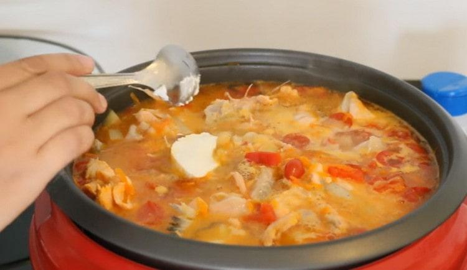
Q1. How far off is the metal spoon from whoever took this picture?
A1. Roughly 66.4cm.

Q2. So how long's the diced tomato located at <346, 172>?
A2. Roughly 2.6cm.

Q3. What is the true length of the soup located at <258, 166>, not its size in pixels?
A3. Roughly 25.2cm.

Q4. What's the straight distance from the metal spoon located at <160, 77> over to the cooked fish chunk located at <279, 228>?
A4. Roughly 14.8cm.

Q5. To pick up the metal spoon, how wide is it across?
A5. Roughly 3.2cm.

